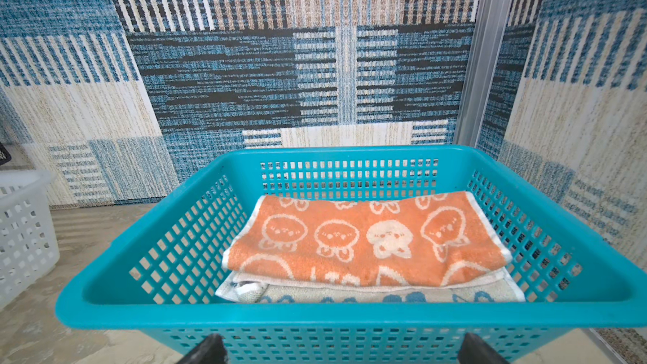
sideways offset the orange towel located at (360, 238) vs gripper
Approximately 23 millimeters right.

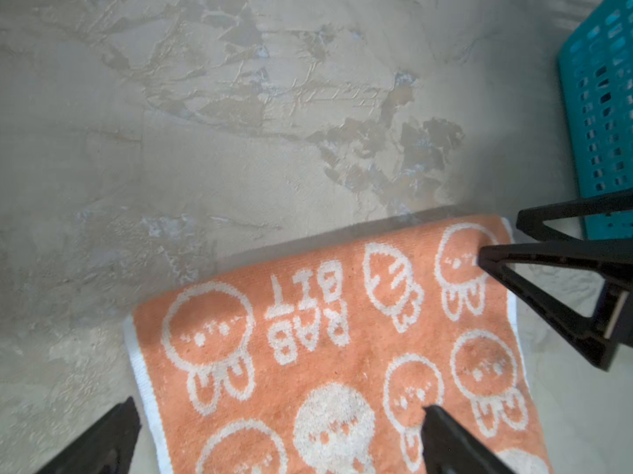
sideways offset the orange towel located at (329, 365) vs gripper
Approximately 34 millimeters right.

